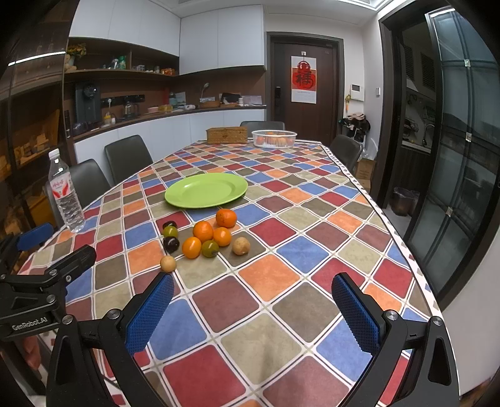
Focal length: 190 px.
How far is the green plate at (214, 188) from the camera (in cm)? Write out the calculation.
Actual size ≈ 22.0 cm
Edge pixels: (164, 196), (247, 185)
Apparent size = √((247 − 164)² + (196 − 185)²) = 84 px
Distance = focal length × actual size ÷ apparent size = 190 × 22.0 ÷ 84 = 49.8 cm
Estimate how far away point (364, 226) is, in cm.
36.5
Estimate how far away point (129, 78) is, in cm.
128.6
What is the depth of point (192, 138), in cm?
215.2
